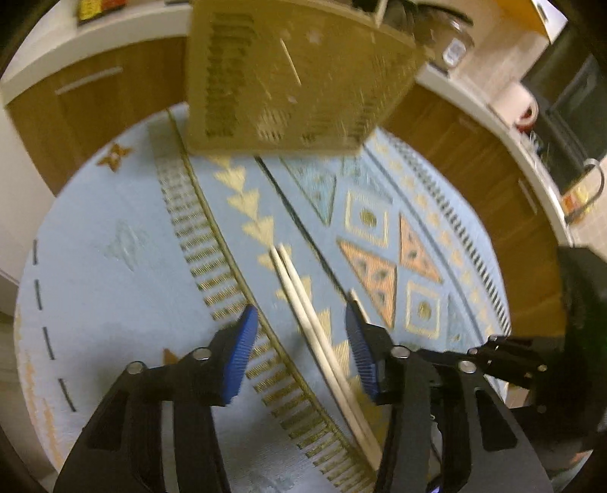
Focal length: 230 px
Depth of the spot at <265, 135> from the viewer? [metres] I'd say 0.182 metres.
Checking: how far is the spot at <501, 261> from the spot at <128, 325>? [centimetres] About 119.3 centimetres.
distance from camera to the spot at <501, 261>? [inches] I'd say 30.1 inches.
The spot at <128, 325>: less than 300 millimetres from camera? yes
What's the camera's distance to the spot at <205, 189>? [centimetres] About 17.2 centimetres.
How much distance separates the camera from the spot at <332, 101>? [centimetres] Roughly 16.1 centimetres.
